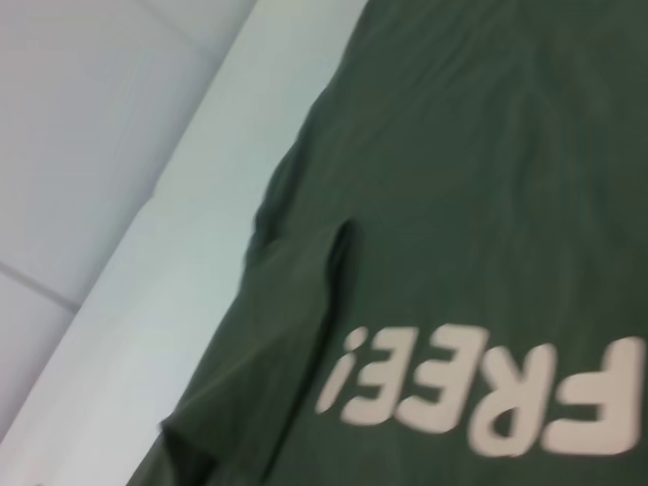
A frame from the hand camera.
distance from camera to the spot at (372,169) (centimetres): 47.7
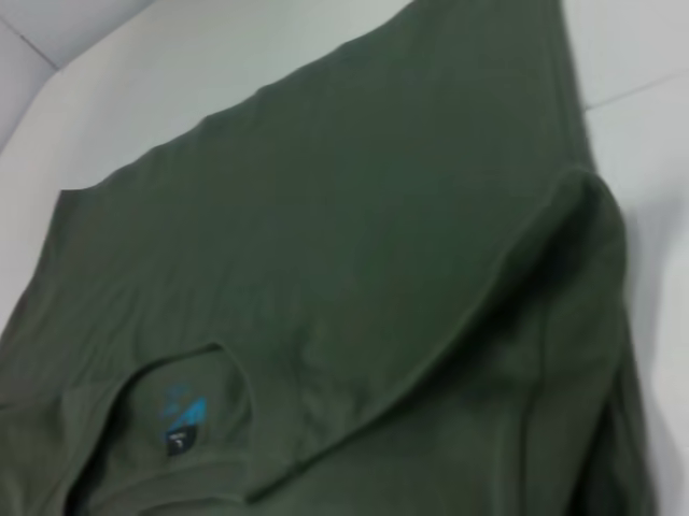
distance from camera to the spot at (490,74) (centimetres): 38.7
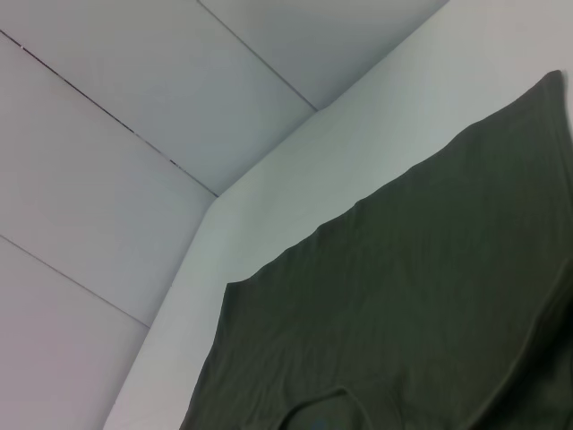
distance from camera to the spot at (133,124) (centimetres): 119.4
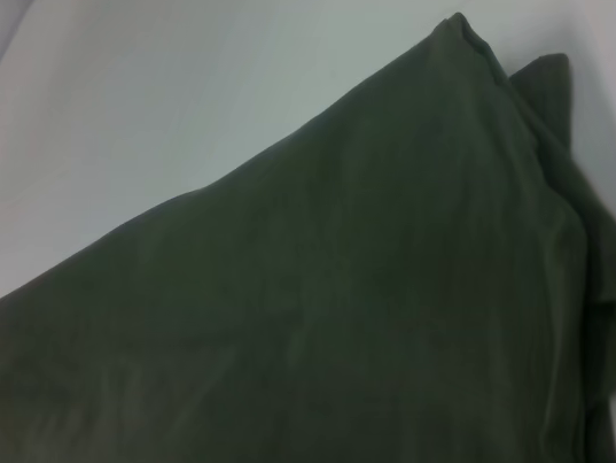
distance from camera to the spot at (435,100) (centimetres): 33.6
